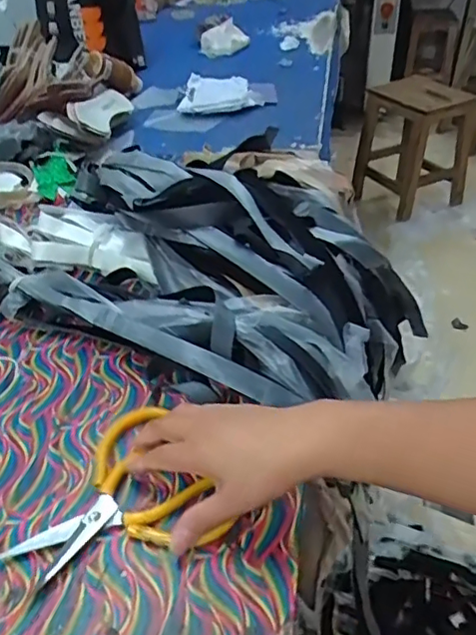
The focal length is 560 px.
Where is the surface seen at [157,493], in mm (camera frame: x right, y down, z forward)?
(-69, 151, 480)

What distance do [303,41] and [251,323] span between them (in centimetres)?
130.2

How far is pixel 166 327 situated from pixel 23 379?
0.165 meters

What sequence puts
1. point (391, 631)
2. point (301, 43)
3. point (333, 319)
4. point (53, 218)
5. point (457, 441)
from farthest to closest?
point (301, 43), point (391, 631), point (53, 218), point (333, 319), point (457, 441)

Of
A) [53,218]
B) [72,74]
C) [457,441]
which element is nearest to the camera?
[457,441]

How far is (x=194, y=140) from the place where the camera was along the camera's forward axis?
111.8 centimetres

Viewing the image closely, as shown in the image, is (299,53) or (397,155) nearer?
(299,53)

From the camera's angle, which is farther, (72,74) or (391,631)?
(72,74)

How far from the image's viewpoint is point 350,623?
1034 mm

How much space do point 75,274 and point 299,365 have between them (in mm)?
355

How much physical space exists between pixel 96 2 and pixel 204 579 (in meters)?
1.394

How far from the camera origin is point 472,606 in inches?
41.95

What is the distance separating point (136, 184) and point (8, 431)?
0.359 m

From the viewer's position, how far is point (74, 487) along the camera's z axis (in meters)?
0.486

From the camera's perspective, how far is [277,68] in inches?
56.03

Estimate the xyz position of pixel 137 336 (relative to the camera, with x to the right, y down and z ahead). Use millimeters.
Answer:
(-106, 20, 581)

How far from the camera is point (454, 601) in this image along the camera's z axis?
107.2 cm

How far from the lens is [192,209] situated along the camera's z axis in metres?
0.659

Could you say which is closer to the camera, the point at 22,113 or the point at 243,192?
the point at 243,192

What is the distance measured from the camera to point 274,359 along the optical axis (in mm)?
554

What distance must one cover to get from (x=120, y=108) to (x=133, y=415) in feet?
2.605

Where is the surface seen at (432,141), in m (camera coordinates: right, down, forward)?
(0.920, -0.834, 2.635)

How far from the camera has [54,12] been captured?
1.345 metres
